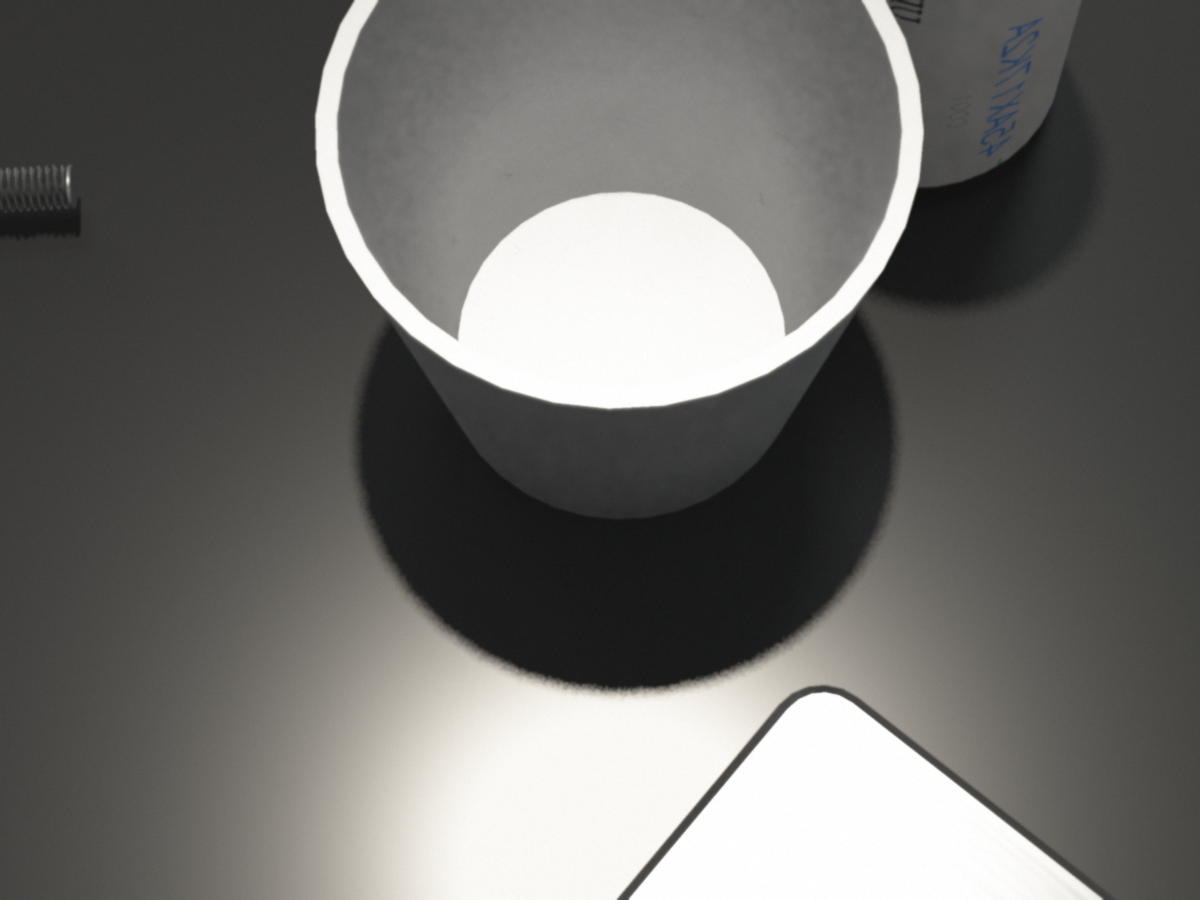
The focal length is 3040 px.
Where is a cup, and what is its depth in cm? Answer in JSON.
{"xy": [619, 219], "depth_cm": 53.1}
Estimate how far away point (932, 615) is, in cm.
50.9
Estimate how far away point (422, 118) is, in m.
0.482
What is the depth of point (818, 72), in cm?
47.4
